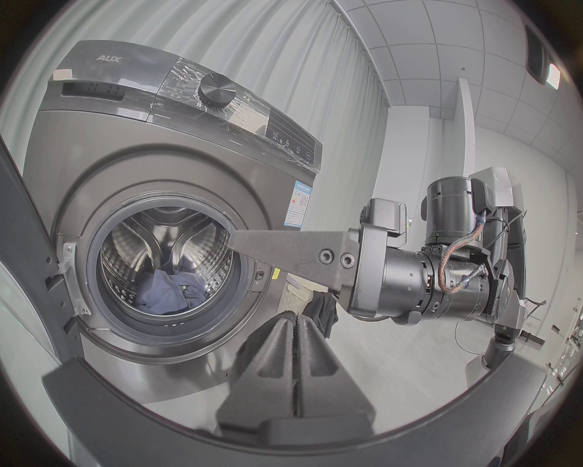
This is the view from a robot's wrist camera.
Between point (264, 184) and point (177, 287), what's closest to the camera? Point (264, 184).
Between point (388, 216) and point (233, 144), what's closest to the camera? Point (388, 216).
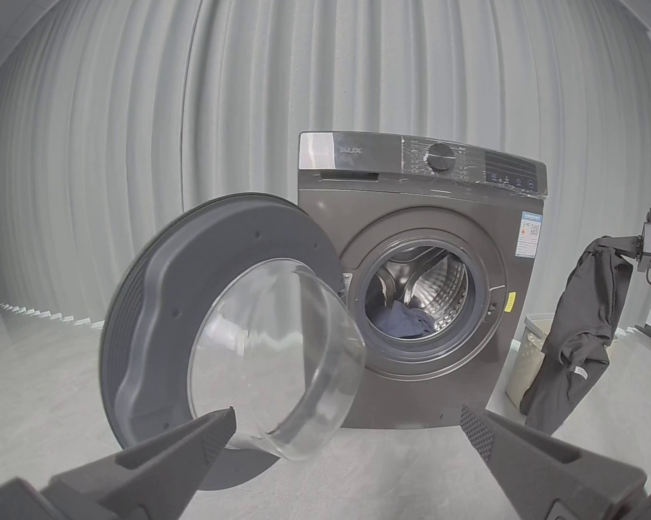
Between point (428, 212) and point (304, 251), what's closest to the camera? Point (304, 251).
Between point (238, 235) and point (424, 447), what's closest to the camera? Point (238, 235).
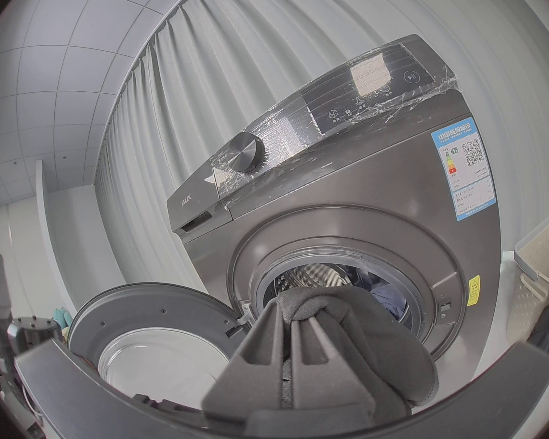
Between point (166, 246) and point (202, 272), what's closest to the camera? Point (202, 272).
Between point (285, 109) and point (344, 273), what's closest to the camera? Point (285, 109).
